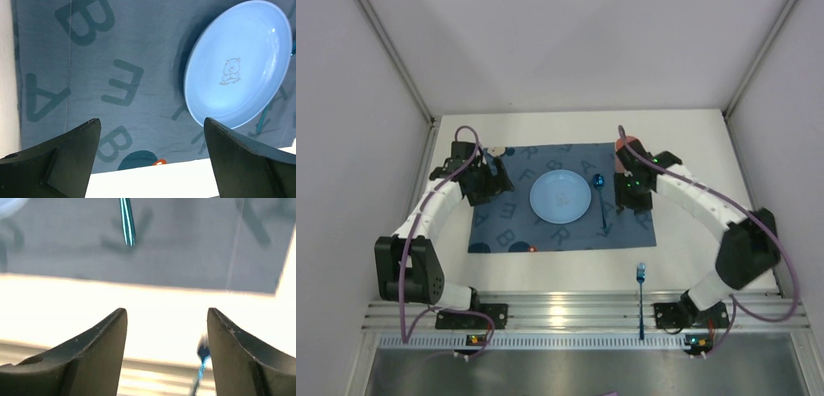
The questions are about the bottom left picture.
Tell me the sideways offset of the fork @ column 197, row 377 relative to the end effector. 39mm to the right or so.
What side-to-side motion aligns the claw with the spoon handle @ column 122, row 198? Roughly 41mm to the left.
